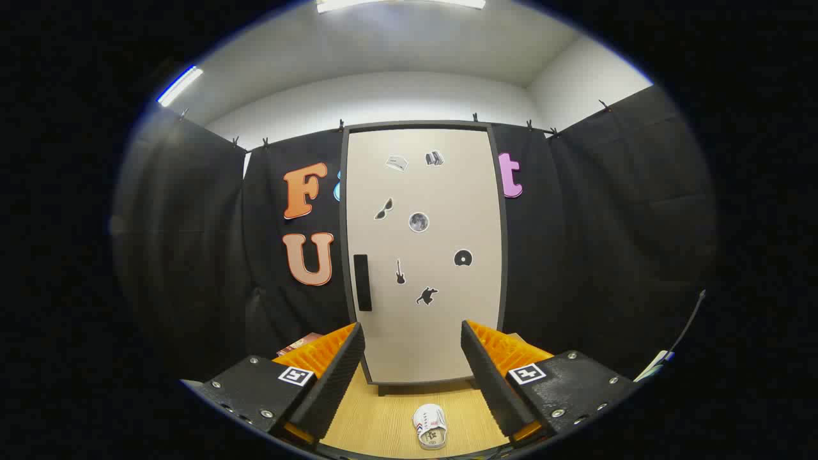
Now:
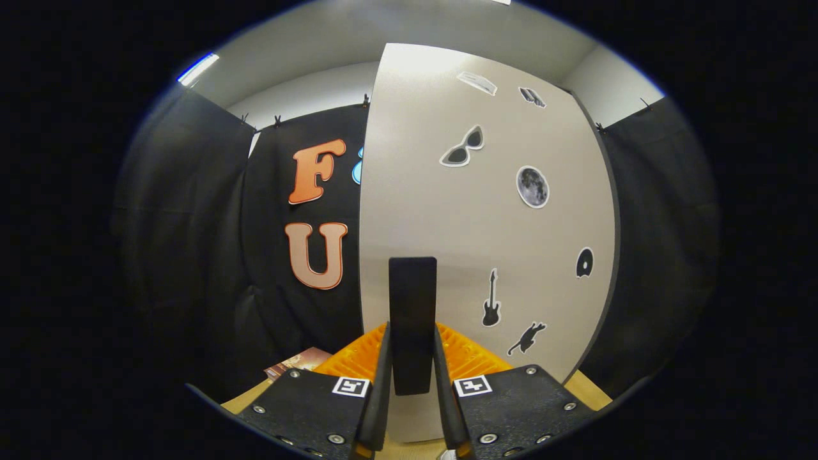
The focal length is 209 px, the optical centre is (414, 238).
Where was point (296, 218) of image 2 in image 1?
[291, 229]
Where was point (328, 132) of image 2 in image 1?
[311, 155]
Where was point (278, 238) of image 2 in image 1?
[278, 246]
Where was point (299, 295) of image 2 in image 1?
[296, 292]
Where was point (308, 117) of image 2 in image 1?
[293, 142]
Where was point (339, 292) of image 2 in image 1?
[330, 287]
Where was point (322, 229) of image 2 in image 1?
[313, 237]
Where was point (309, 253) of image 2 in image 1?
[304, 258]
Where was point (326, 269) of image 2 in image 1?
[319, 269]
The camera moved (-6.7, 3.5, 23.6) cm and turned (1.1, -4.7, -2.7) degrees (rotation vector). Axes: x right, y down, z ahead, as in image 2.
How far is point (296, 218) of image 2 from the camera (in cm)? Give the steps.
In image 1: (291, 229)
Lens distortion: too large to triangulate
Depth ≈ 76.9 cm
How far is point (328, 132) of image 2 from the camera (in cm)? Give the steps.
In image 1: (311, 155)
Lens distortion: too large to triangulate
Depth ≈ 75.8 cm
